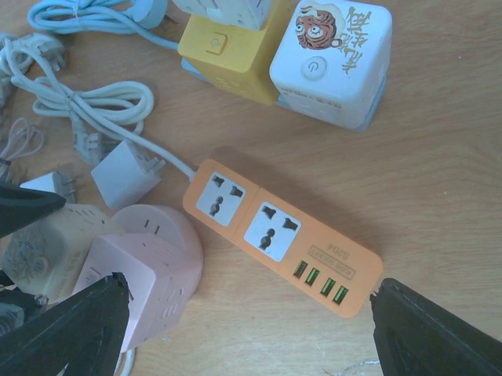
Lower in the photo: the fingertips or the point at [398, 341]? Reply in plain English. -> In the photo, the point at [398, 341] appears lower than the fingertips.
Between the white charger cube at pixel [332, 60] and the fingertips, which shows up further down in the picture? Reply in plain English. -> In the picture, the fingertips appear further down.
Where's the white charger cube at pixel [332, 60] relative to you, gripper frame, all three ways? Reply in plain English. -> To touch the white charger cube at pixel [332, 60], the robot must shift its gripper 44 millimeters to the right, 60 millimeters up and 112 millimeters forward.
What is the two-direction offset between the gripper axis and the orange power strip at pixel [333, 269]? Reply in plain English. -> To center the orange power strip at pixel [333, 269] on the tool axis, the gripper moves 56 millimeters to the right and 70 millimeters down.
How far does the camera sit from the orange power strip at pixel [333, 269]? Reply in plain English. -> From where the picture was taken, the orange power strip is about 208 millimeters away.
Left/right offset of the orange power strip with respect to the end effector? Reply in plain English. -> For the fingers to line up with the orange power strip, the hand should shift 56 millimeters to the right.
